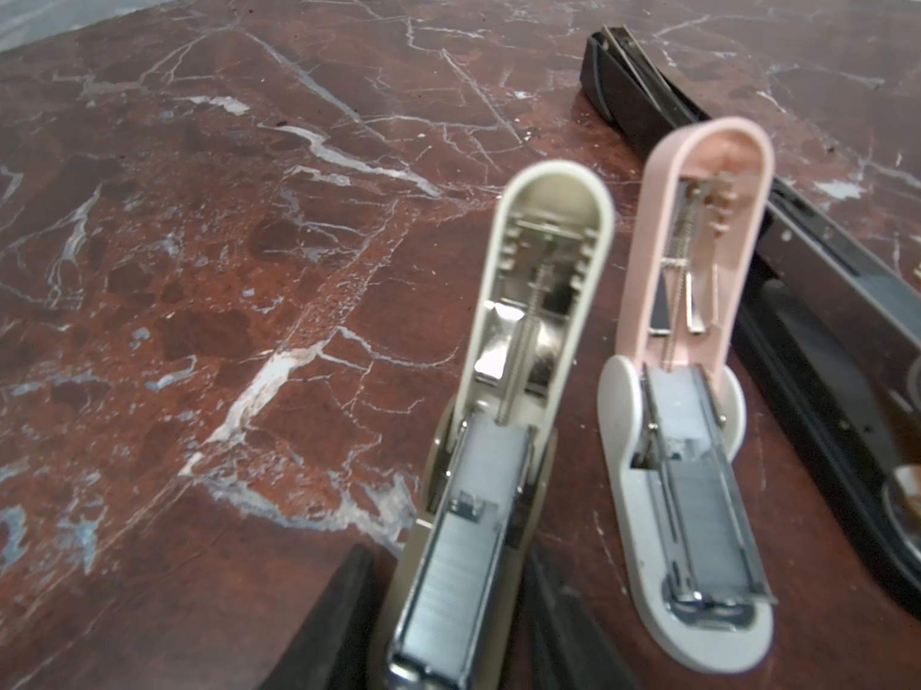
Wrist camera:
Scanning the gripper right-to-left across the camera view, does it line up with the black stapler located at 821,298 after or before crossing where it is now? before
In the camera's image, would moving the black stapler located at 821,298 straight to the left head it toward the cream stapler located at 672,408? yes
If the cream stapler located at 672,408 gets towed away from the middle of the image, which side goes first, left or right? right
